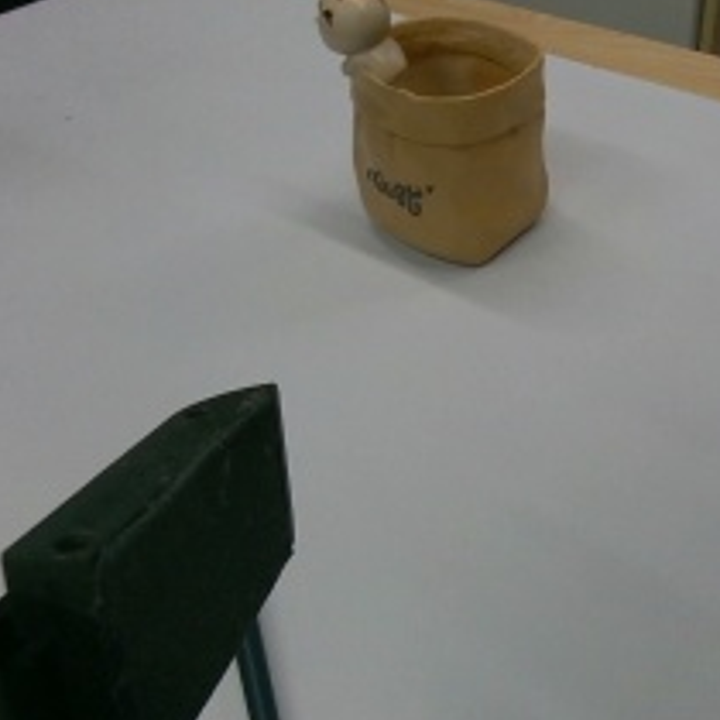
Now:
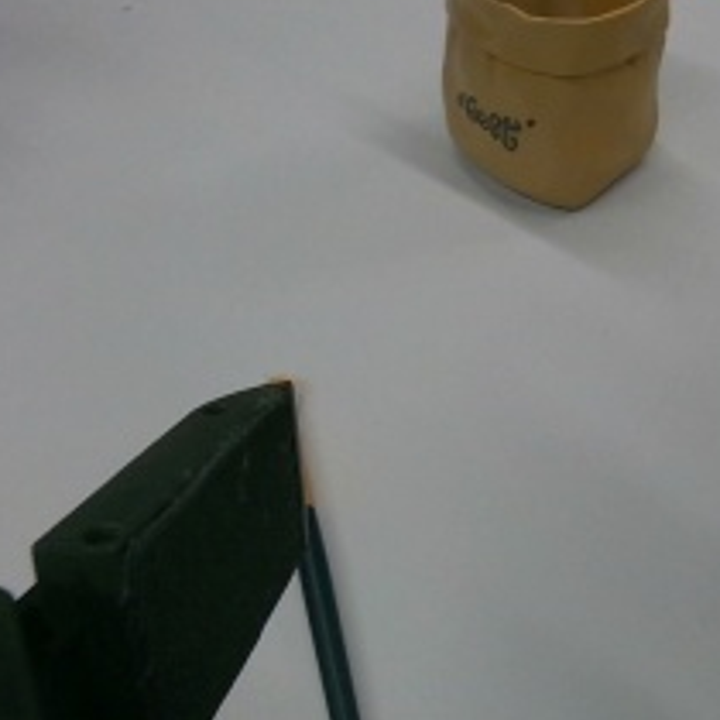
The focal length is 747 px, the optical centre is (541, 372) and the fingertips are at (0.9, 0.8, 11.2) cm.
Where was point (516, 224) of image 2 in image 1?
[425, 281]
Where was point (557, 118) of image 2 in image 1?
[452, 183]
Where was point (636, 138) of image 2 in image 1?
[526, 199]
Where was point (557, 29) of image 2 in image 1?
[444, 106]
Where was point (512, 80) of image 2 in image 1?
[411, 153]
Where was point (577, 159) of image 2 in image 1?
[475, 219]
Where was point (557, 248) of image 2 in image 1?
[465, 299]
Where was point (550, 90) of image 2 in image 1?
[444, 159]
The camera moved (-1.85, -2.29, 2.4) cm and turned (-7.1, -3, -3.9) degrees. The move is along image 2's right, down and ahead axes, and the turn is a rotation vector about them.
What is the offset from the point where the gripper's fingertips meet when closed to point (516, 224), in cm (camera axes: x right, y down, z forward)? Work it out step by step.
Same point in image 1: (425, 281)
Lens distortion: small
Without the rotation = (425, 281) rotated by (7.1, 3, 3.9) degrees = (472, 180)
Parallax in x = 472 - 516 = -44 px
Pixels from centre = 472 - 541 = -69 px
Depth = (focal length · move right - pixels from centre · move ahead) / parallax = (747 · (-1.85) - (-69) · 2.4) / (-44) = (-1381.95 - (-165.6)) / (-44) = -1216.35 / (-44) = 27.6 cm
Right of the camera = (x - centre x) · depth / focal length = (516 - 541) · 27.6 / 747 = -0.9 cm
Down from the camera = (y - centre y) · depth / focal length = (224 - 372) · 27.6 / 747 = -5.5 cm
From the fingertips = (right, down, depth) - fingertips = (-0.9, -5.5, 27.6) - (0.9, 0.8, 11.2) = (-1.8, -6.3, 16.4) cm
Between the fingers? no
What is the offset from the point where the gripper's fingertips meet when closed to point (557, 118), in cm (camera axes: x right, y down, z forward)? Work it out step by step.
Same point in image 1: (452, 183)
Lens distortion: small
Without the rotation = (452, 183) rotated by (7.1, 3, 3.9) degrees = (505, 77)
Parallax in x = 505 - 557 = -52 px
Pixels from centre = 505 - 541 = -36 px
Depth = (focal length · move right - pixels from centre · move ahead) / parallax = (747 · (-1.85) - (-36) · 2.4) / (-52) = (-1381.95 - (-86.4)) / (-52) = -1295.55 / (-52) = 24.9 cm
Right of the camera = (x - centre x) · depth / focal length = (557 - 541) · 24.9 / 747 = 0.5 cm
Down from the camera = (y - centre y) · depth / focal length = (118 - 372) · 24.9 / 747 = -8.5 cm
From the fingertips = (right, down, depth) - fingertips = (0.5, -8.5, 24.9) - (0.9, 0.8, 11.2) = (-0.4, -9.3, 13.7) cm
Between the fingers? no
